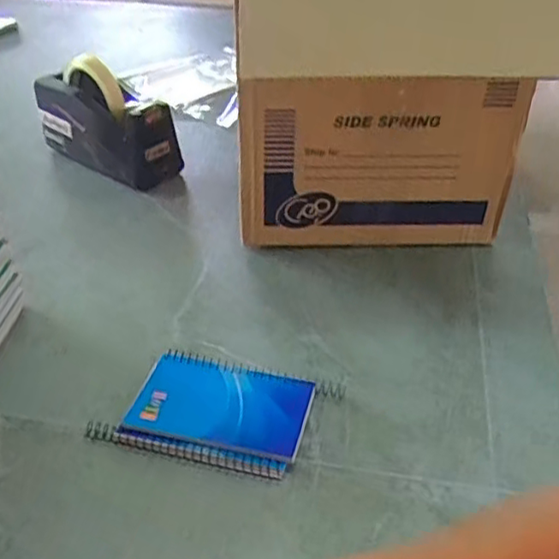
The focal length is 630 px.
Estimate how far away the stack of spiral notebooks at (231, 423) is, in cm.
48.3
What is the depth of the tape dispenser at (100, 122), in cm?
80.4
